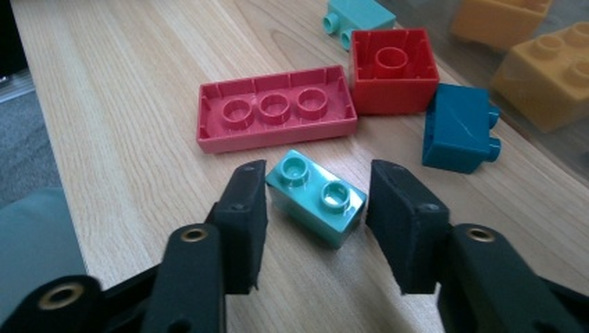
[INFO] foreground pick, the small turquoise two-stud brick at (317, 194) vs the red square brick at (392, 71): small turquoise two-stud brick
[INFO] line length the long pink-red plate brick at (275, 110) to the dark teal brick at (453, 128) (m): 0.07
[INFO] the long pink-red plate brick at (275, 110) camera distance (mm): 131
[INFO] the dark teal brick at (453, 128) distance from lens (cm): 11
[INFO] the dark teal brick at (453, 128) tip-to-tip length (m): 0.03
